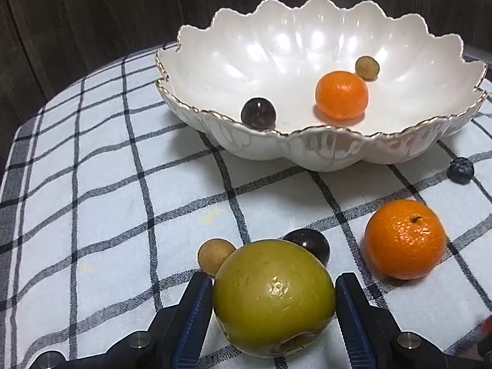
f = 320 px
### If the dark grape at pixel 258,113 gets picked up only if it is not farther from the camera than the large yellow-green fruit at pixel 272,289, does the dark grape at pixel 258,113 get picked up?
no

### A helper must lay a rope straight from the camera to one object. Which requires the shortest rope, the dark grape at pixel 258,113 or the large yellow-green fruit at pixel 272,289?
the large yellow-green fruit

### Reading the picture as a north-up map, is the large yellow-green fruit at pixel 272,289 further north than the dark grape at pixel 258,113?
no

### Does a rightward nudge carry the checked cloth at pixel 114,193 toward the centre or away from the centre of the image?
toward the centre

